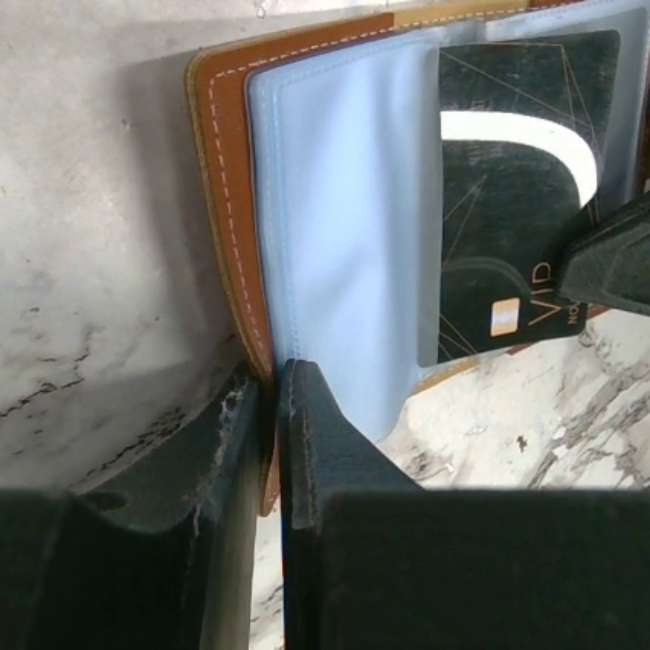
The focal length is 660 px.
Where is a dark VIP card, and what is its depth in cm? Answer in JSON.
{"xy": [525, 89], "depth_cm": 16.6}
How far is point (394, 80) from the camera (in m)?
0.144
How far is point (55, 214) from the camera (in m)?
0.116
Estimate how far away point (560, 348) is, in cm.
24.1
